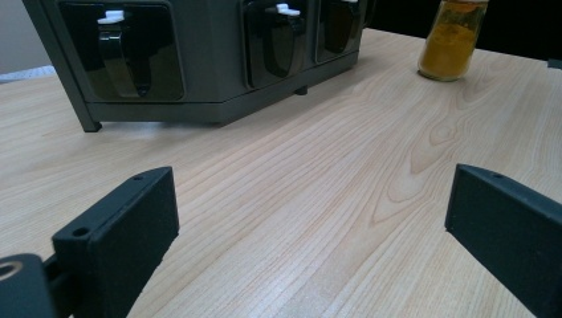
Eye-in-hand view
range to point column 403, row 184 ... 23.1cm.
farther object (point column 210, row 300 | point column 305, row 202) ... Point column 305, row 202.
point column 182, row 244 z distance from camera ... 18.1cm.
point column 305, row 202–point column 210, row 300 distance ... 9.3cm.
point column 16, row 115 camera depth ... 31.1cm.
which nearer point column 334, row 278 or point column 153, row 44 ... Point column 334, row 278.
